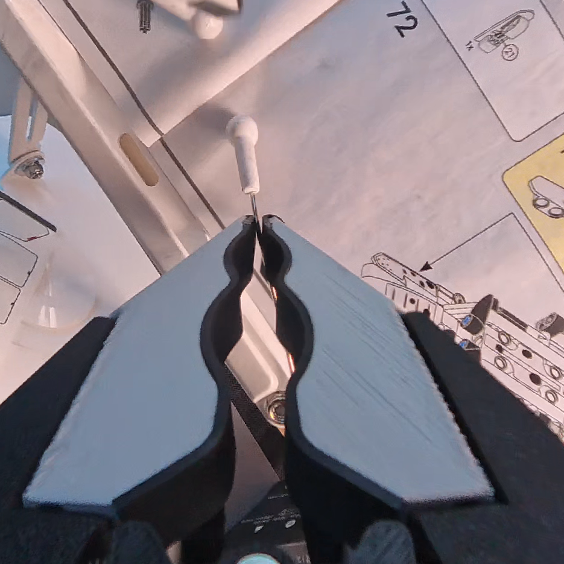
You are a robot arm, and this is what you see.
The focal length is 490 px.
Taking depth into account, what's the distance between the spot at pixel column 280, row 276 and the spot at pixel column 204, row 295?

About 1.1 inches.

Along the viewing direction, how far away is the spot at pixel column 49, row 301?

About 10.9 inches.

If you measured straight from the spot at pixel column 49, row 301 to the spot at pixel column 498, row 133 with a ruler, what would you get?

About 9.6 inches.

How far from the camera would you say the spot at pixel column 498, row 133 is?

About 5.8 inches.

I wonder if the spot at pixel column 280, row 276 is further away from the camera than the spot at pixel column 349, row 60. Reply YES or NO.

NO.

Find the distance between the spot at pixel column 260, row 502 and the camera.

About 13.4 inches.

